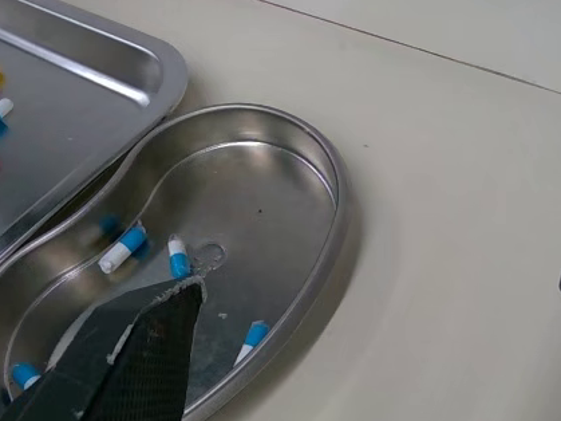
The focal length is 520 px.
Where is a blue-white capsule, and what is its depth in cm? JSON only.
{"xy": [134, 237], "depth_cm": 23.3}
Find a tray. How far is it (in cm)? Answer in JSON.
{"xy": [89, 81], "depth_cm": 30.8}
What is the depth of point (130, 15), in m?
0.341
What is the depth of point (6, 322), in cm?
20.8
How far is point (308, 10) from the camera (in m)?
0.332
